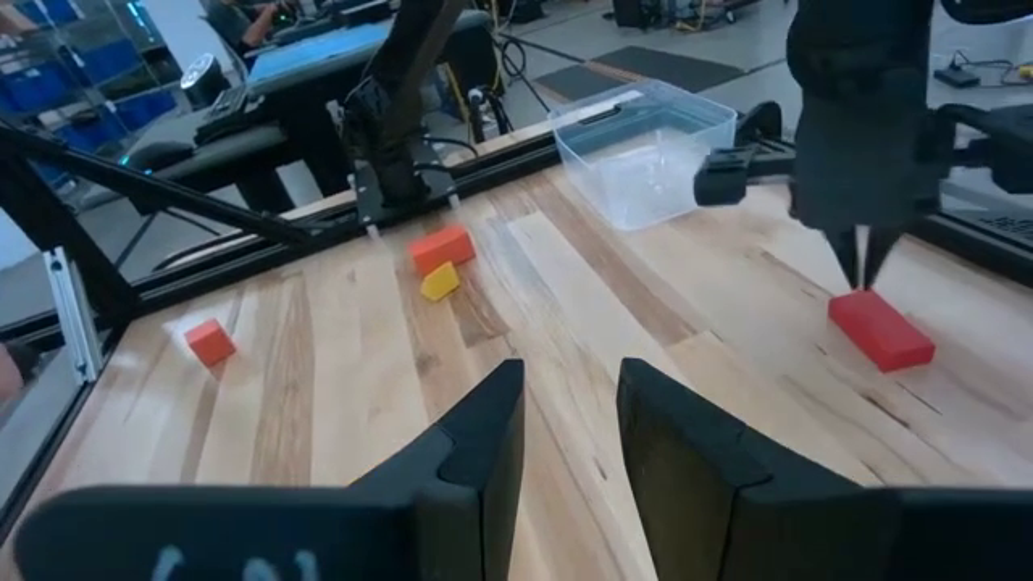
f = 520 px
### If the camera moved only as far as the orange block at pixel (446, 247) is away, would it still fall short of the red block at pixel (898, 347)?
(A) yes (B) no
B

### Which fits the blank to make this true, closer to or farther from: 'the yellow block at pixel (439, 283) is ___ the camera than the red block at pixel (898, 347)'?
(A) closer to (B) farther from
B

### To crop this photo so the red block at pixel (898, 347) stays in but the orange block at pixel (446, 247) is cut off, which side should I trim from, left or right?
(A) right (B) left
B

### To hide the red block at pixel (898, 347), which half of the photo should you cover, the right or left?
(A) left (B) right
B

